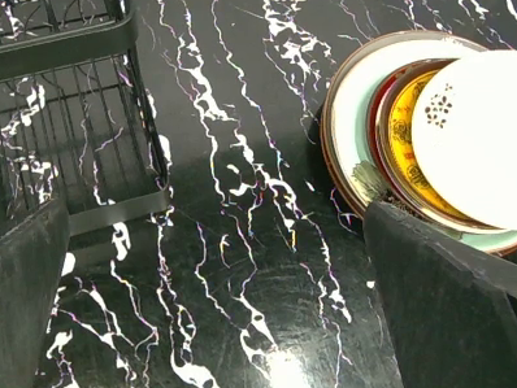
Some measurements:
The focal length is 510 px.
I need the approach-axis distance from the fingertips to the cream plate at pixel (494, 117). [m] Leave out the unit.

0.19

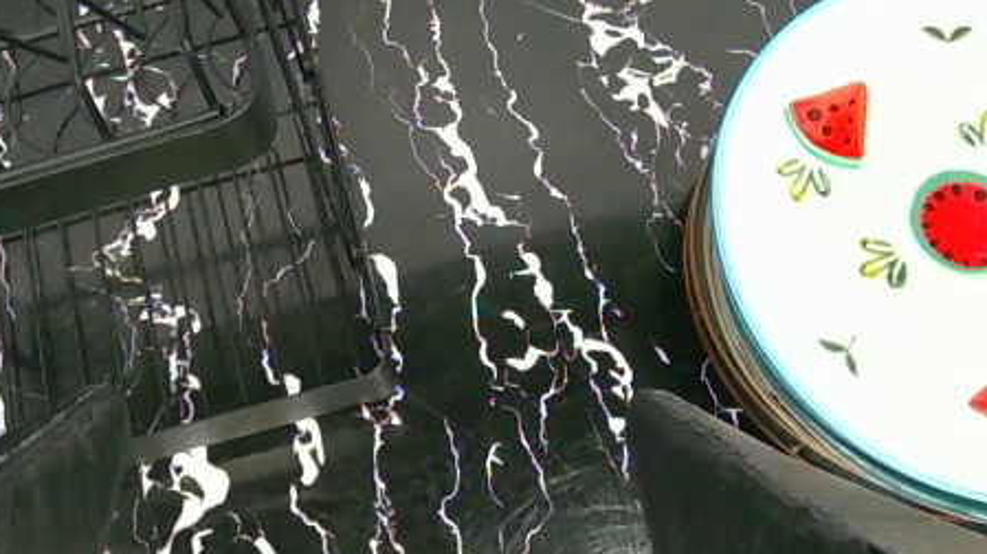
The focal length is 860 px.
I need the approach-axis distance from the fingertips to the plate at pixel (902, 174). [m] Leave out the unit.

0.16

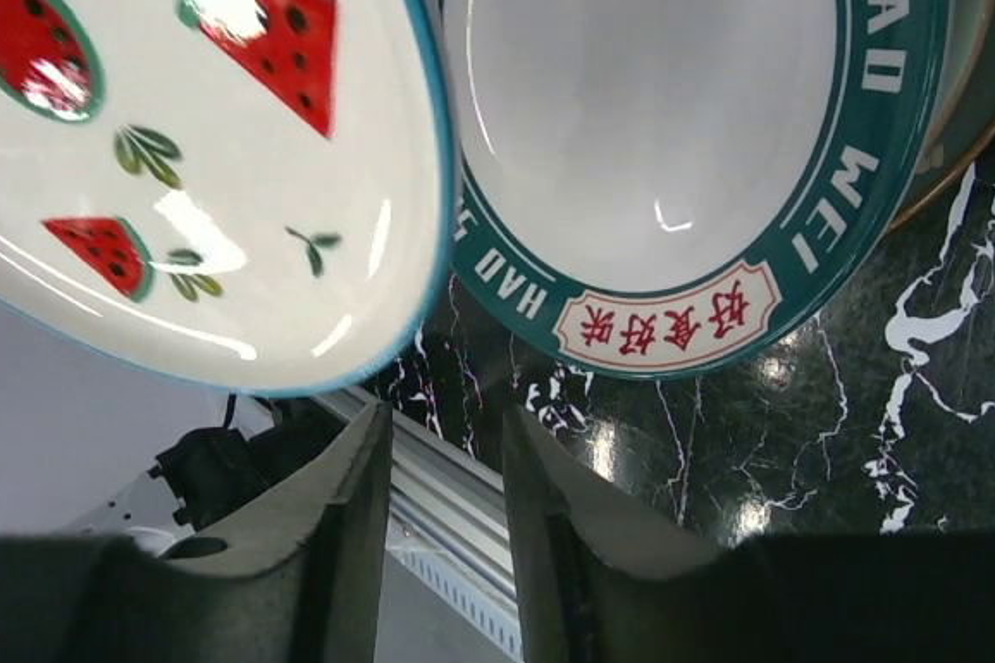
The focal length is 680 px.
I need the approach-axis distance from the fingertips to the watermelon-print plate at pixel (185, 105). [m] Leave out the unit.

0.04

